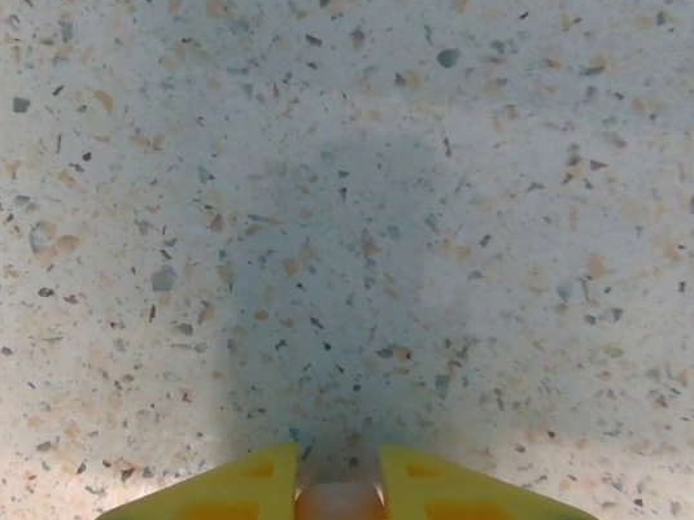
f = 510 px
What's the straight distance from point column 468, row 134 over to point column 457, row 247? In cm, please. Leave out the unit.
1.9
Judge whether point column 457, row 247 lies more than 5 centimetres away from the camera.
Yep.
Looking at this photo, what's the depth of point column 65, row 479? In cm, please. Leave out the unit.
9.6
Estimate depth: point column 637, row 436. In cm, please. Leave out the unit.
9.4
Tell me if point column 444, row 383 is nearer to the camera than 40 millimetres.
Nope.
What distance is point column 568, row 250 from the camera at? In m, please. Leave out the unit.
0.091
